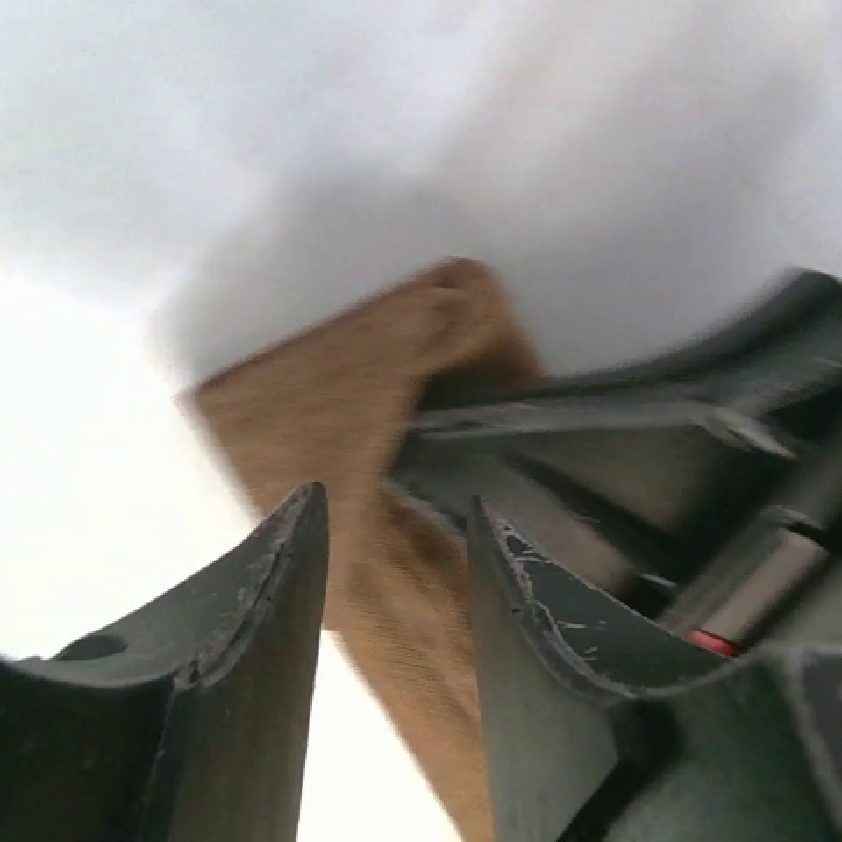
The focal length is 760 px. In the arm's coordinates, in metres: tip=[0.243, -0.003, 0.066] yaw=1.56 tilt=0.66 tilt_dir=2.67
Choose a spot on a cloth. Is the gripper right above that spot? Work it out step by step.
Cloth: at (306, 411)
Spot straight below the gripper: (323, 431)
Gap right in the image ≈ -0.009 m
Gap up in the image ≈ 0.013 m
Image right, in the arm's axes = (cos(yaw), sin(yaw)) = (cos(1.56), sin(1.56)) = (0.011, 1.000)
Image up, in the arm's axes = (-sin(yaw), cos(yaw)) = (-1.000, 0.011)
Move = gap right × image right + gap up × image up = -0.009 × (0.011, 1.000) + 0.013 × (-1.000, 0.011) = (-0.013, -0.009) m
Target = tip + move = (0.243, -0.003) + (-0.013, -0.009) = (0.230, -0.012) m
Distance to move = √((-0.013)² + (-0.009)²) = 0.016 m
Lined up (within 0.02 m)? 0.016 < 0.02, so yes
